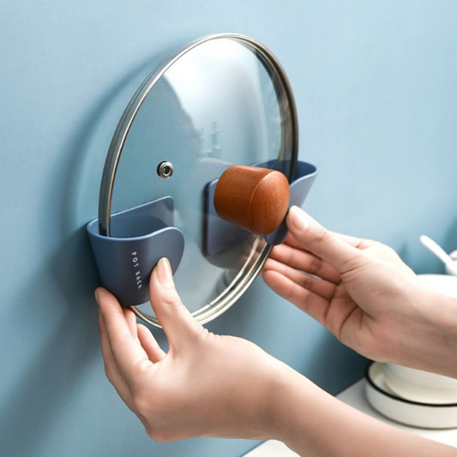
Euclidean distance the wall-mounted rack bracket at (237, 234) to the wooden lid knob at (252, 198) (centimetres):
5.6
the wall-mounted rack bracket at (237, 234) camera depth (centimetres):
56.8
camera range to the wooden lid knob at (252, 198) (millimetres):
517
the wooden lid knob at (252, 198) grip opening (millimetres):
39
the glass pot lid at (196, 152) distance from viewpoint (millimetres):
514
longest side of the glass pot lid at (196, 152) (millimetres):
185
